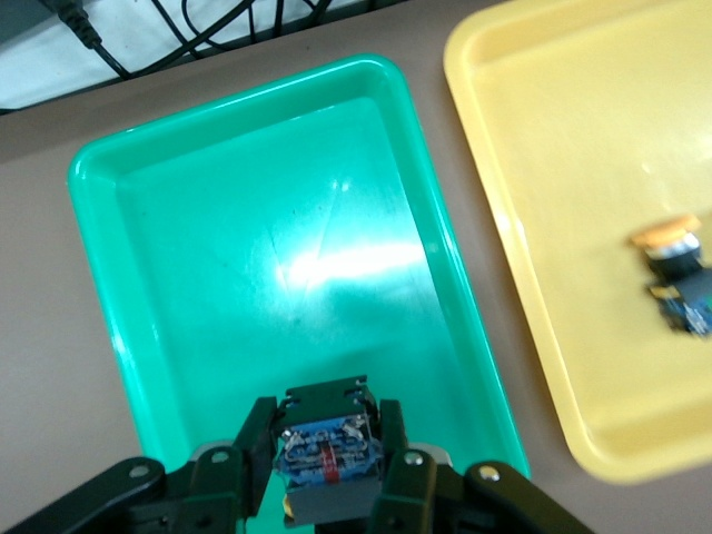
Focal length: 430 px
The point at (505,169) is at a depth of 32 centimetres.
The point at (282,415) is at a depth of 15 centimetres.
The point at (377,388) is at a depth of 32 centimetres.
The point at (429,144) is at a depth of 32 centimetres.
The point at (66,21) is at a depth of 32 centimetres.
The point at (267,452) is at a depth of 14 centimetres.
